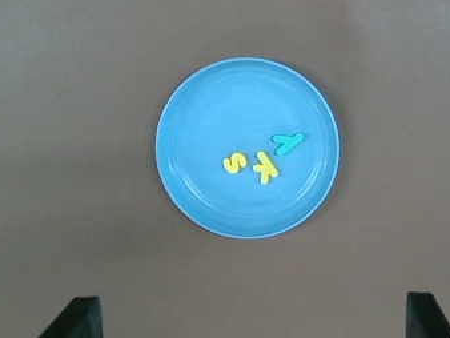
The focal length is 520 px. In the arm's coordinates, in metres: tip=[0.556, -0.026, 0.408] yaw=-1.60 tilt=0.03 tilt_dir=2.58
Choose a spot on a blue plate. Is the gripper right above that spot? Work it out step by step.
Blue plate: pixel (248, 149)
Spot straight below the gripper: (285, 125)
Gap right in the image ≈ -0.041 m
Gap up in the image ≈ -0.026 m
Image right, in the arm's axes = (cos(yaw), sin(yaw)) = (cos(-1.60), sin(-1.60)) = (-0.029, -1.000)
Image up, in the arm's axes = (-sin(yaw), cos(yaw)) = (1.000, -0.029)
Move = gap right × image right + gap up × image up = -0.041 × (-0.029, -1.000) + (-0.026) × (1.000, -0.029) = (-0.025, 0.042) m
Goal = tip + move = (0.556, -0.026) + (-0.025, 0.042) = (0.531, 0.016) m
Length of the move = √((-0.025)² + 0.042²) = 0.049 m
Lined up (within 0.02 m)? 0.049 ≥ 0.02, so no
